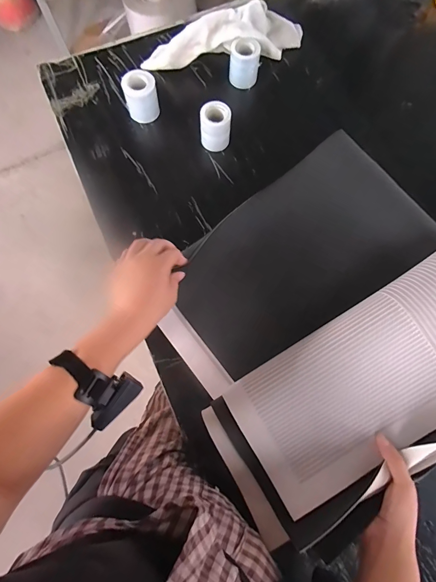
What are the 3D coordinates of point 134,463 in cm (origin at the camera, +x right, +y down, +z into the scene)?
(-10.5, 21.6, 40.9)

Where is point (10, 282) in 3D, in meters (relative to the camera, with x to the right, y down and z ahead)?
(-0.921, -0.038, 1.441)

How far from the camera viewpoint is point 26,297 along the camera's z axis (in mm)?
1412

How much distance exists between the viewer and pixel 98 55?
0.68 m

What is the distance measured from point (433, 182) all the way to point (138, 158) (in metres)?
0.58

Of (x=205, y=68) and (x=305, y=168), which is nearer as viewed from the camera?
(x=305, y=168)

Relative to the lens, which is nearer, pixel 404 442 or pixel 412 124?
pixel 404 442

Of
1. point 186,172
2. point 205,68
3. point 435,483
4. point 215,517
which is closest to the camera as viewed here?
point 215,517

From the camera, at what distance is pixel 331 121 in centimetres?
65.2

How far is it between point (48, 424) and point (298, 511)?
303mm

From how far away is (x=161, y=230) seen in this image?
1.883 ft

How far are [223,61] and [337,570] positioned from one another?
35.45 inches

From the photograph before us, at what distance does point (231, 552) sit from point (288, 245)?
1.388 feet

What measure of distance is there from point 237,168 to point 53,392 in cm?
48.5

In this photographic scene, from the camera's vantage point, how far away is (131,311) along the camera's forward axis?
0.39m

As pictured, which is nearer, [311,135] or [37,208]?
[311,135]

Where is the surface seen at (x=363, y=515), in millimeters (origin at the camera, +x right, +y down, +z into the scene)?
(172, 265, 384)

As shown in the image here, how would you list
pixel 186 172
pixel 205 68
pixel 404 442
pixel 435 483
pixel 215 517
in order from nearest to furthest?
pixel 215 517, pixel 404 442, pixel 435 483, pixel 186 172, pixel 205 68

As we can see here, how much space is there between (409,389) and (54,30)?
213.1 centimetres

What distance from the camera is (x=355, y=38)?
0.70m

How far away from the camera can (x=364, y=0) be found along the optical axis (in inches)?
28.74

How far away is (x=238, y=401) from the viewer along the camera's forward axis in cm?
44.0

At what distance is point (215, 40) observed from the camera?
2.046ft
